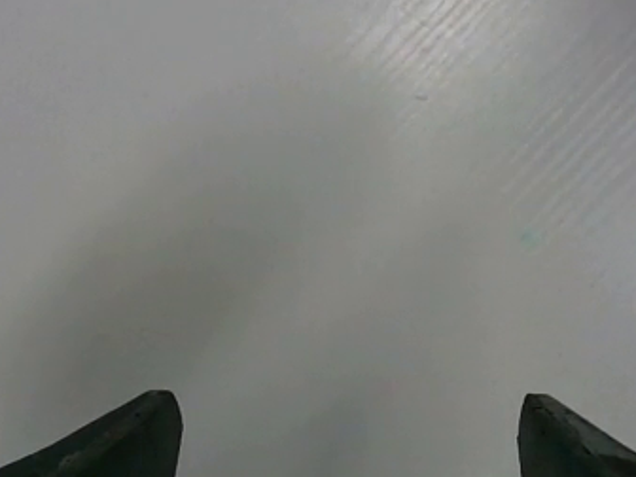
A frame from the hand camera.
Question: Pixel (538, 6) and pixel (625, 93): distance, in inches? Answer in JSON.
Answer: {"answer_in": 1.5}

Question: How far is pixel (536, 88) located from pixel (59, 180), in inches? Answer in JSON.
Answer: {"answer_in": 6.1}

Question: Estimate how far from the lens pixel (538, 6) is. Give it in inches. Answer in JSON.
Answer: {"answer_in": 9.2}

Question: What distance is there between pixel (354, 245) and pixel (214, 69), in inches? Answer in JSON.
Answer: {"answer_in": 2.8}

